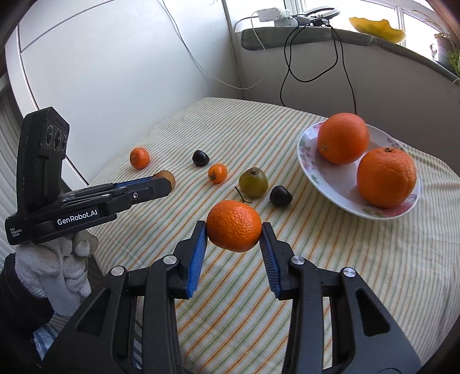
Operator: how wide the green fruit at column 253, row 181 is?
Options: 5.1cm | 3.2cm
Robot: 3.2cm
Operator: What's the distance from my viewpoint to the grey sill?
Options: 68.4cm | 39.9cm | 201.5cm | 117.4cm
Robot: 39.9cm
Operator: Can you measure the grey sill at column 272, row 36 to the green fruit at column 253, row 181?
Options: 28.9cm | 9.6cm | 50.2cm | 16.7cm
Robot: 50.2cm
